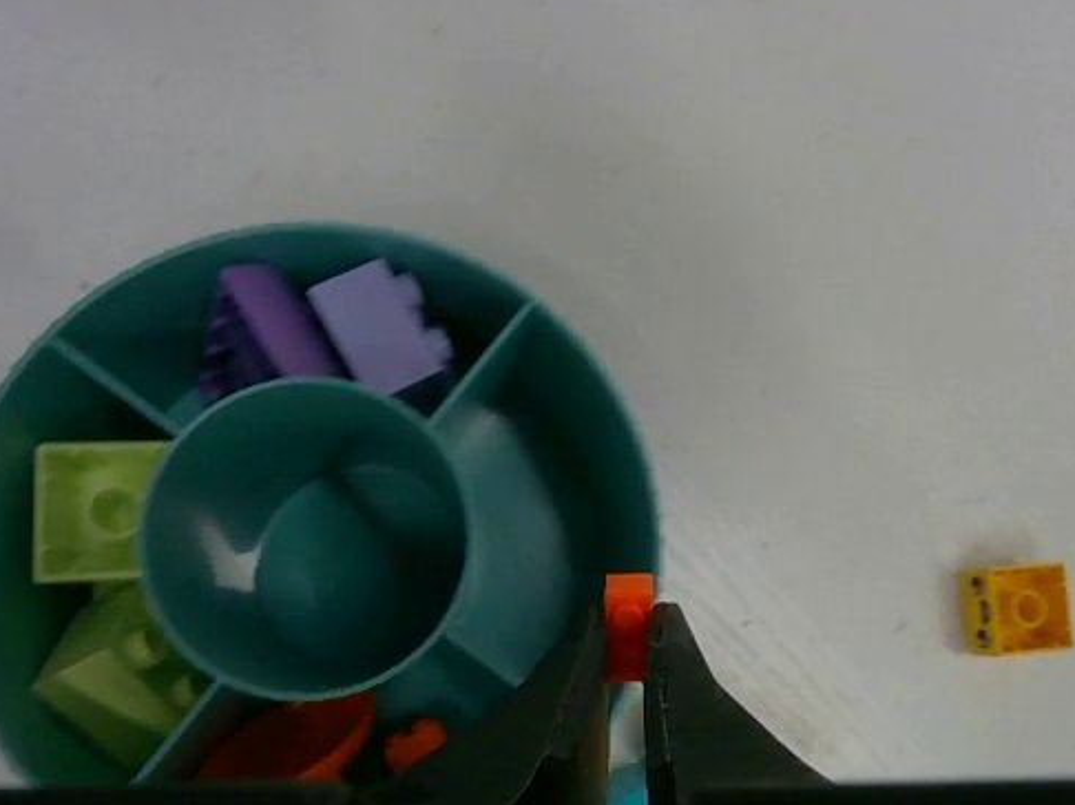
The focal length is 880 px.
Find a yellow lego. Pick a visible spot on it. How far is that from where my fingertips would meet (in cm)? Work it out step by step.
Where the fingertips would meet: pixel (632, 626), depth: about 14.9 cm
Yellow lego: pixel (1016, 604), depth: about 31.4 cm
Forward = object depth - fingertip depth = 31.4 - 14.9 = 16.5 cm
Right of the fingertips: about 13.2 cm
Down from the fingertips: about 1.4 cm
Straight-line distance = sqrt(forward^2 + right^2 + down^2) = sqrt(16.5^2 + 13.2^2 + 1.4^2) = 21.2 cm
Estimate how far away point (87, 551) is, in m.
0.20
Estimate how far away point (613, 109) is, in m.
0.32
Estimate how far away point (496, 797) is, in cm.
7.3
